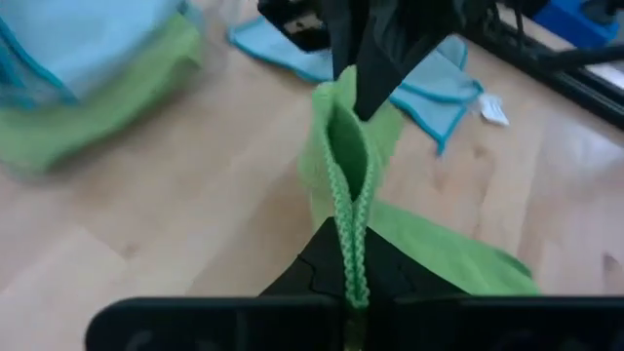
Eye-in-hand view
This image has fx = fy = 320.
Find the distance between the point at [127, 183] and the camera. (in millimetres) 261 millimetres
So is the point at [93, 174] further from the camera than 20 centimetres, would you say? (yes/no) Yes
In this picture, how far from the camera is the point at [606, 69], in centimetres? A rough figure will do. 53 centimetres
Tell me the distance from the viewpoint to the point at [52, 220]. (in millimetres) 233 millimetres
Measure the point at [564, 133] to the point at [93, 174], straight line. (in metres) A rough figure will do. 0.57 metres
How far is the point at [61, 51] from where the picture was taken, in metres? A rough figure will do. 0.23 metres
